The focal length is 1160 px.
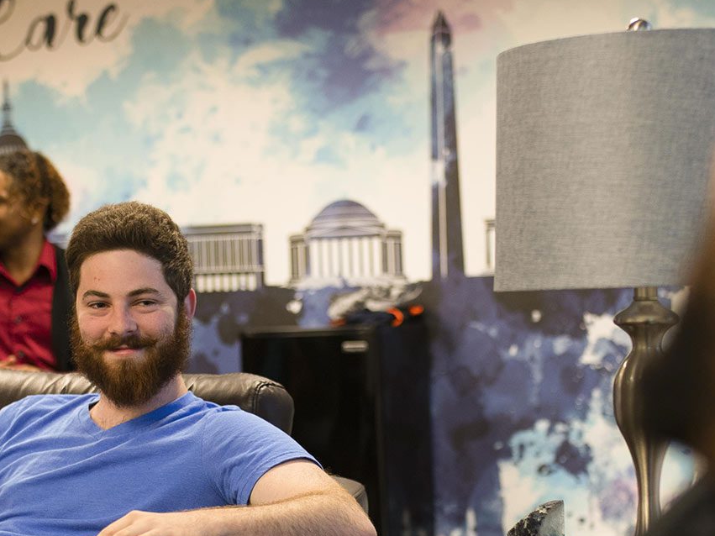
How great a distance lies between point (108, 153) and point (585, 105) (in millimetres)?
3720

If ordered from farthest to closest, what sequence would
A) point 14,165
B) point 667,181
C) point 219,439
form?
point 14,165
point 219,439
point 667,181

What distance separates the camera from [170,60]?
504 cm

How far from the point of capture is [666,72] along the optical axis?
5.43ft

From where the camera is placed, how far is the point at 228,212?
4944 mm

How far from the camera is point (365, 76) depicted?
186 inches

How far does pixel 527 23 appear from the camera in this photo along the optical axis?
14.9ft

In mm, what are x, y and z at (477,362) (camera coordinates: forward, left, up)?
(4608, -477, -376)

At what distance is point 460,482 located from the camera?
4.66 meters

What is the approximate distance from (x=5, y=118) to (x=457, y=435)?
2.52 metres

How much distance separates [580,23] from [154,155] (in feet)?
6.20

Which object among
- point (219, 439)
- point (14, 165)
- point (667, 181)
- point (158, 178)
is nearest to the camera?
point (667, 181)

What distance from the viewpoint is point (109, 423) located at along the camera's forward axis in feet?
6.93

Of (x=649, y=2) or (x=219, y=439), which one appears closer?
(x=219, y=439)

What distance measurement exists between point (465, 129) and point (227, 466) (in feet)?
9.54

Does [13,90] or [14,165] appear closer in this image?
[14,165]

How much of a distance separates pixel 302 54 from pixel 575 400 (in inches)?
71.0

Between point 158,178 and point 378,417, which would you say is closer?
point 378,417

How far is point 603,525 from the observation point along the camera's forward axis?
4.47 m

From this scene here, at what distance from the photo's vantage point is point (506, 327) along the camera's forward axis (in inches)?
180

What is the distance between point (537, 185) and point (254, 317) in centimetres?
332

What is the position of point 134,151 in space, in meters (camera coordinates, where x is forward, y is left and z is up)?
(5.07, 0.98, 0.51)

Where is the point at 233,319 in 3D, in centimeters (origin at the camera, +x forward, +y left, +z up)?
(497, 54, -22)
